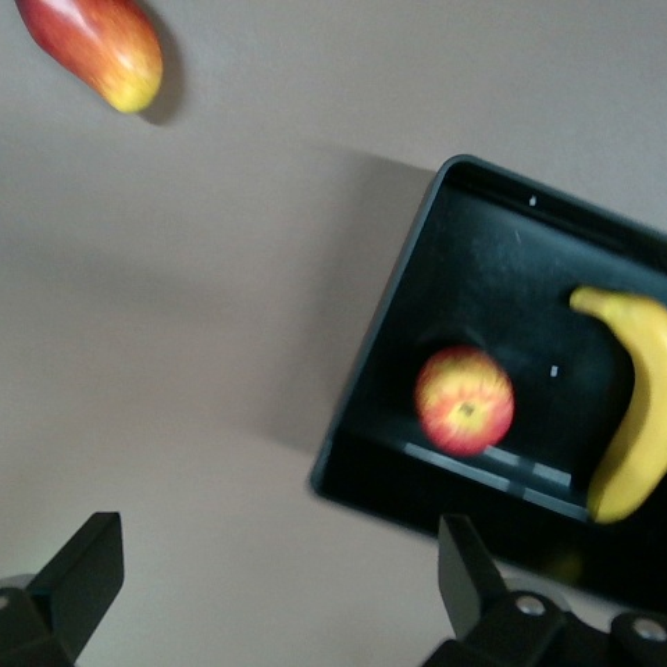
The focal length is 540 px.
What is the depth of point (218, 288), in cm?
43.8
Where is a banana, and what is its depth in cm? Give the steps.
Position in the image: (651, 434)
Opposite edges: (630, 293), (648, 497)
Size in the image = √((648 − 630)² + (497 − 293)²) = 205 px
Real size ≈ 15.7 cm
Distance = focal length × real size / size in the image = 540 × 15.7 / 205 = 41.4 cm
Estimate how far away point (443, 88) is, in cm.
37.8
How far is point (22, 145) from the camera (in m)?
0.420
